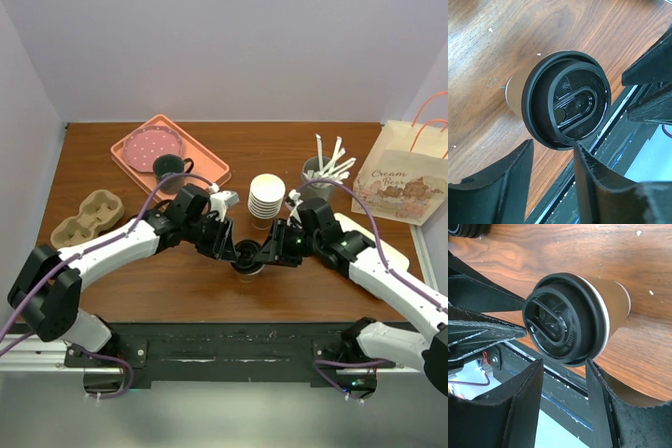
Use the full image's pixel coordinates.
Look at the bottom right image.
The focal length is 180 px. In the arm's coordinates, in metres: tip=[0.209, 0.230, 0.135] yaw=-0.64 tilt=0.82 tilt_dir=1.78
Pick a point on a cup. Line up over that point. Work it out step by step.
Cup: pixel (568, 319)
Where the gripper would land: (571, 356)
Error right in the picture ≈ -0.005 m
Error up in the picture ≈ 0.030 m
Picture right, in the arm's axes = (cos(yaw), sin(yaw)) = (cos(-0.64), sin(-0.64)) = (0.802, -0.597)
Picture up, in the arm's axes = (-sin(yaw), cos(yaw)) = (0.597, 0.802)
Move = error right × picture right + error up × picture up = -0.005 × (0.802, -0.597) + 0.030 × (0.597, 0.802) = (0.014, 0.027) m
New position = tip + move = (0.209, 0.230) + (0.014, 0.027) = (0.223, 0.257) m
Length of the move = √(0.014² + 0.027²) = 0.030 m
Lined up to begin with (within 0.02 m)? 0.030 ≥ 0.02, so no
